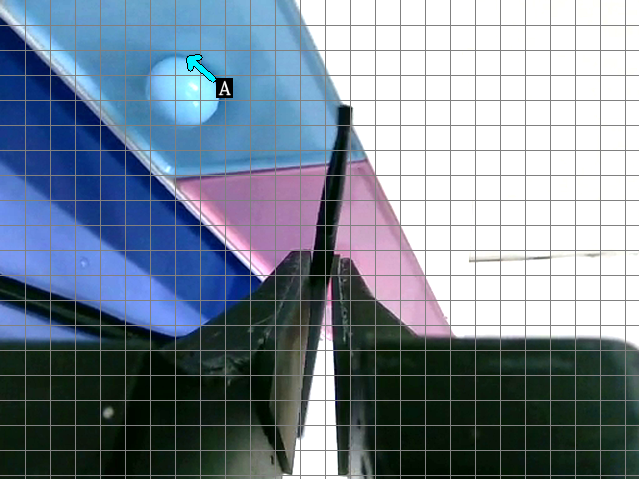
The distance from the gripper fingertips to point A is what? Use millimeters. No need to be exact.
Approximately 69mm.

